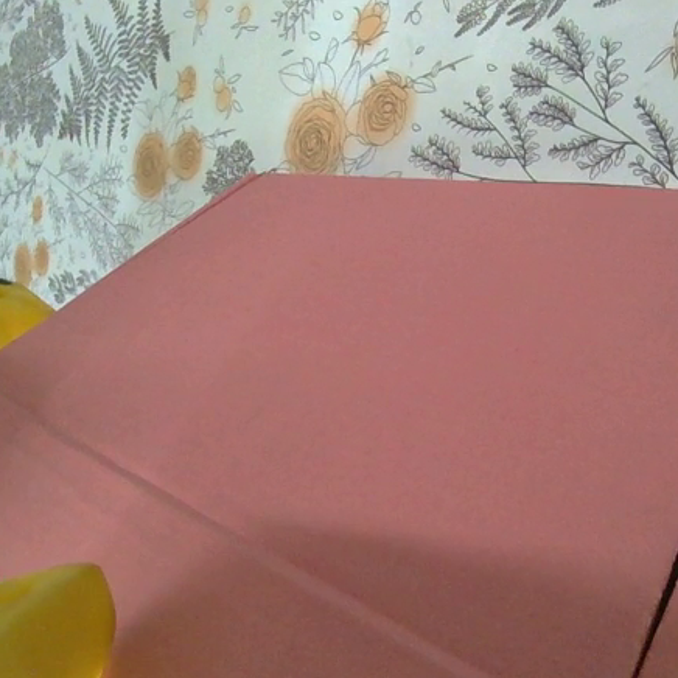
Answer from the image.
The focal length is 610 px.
> Compute the x-y correction (tool frame, no approach) needed to point the gripper at the box at pixel (419,375). Measure in cm.
right: 0.2 cm / up: 1.9 cm
> what's the forward distance to the box at pixel (419,375) from the fingertips along the tool axis
A) 2.0 cm B) 3.6 cm
B
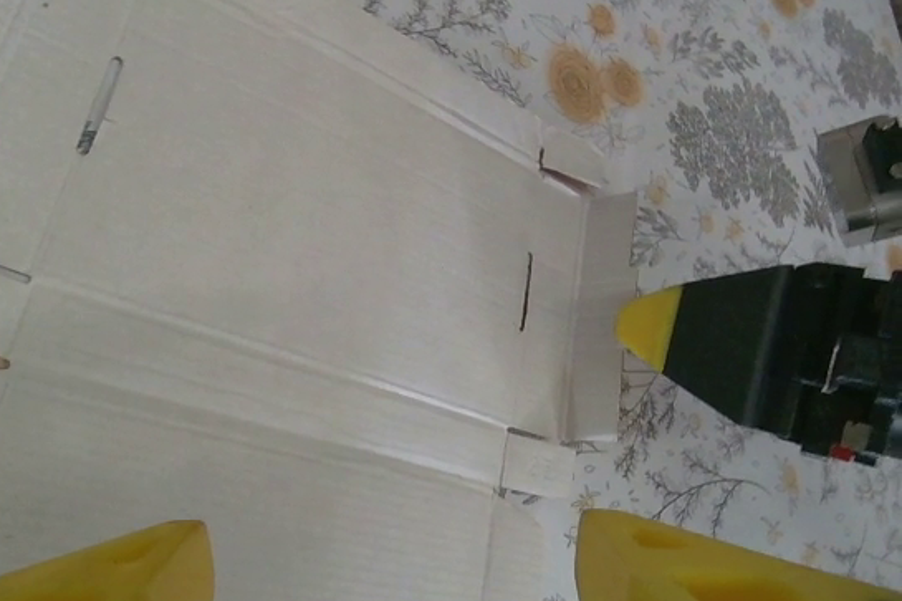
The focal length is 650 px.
> what's the forward distance to the box at pixel (290,225) from the fingertips along the tool axis
A) 73.6 cm B) 16.8 cm C) 8.0 cm D) 35.2 cm
B
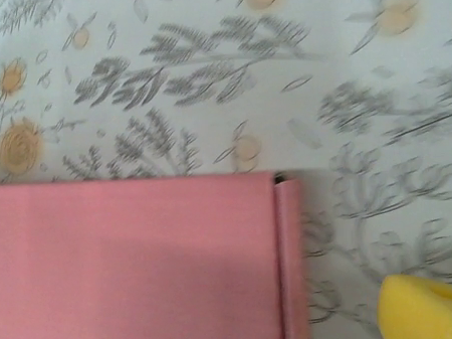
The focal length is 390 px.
> what's the forward distance to the narrow side strip at pixel (288,280) from the fingertips along the tool axis
Measure in cm.
2.2 cm
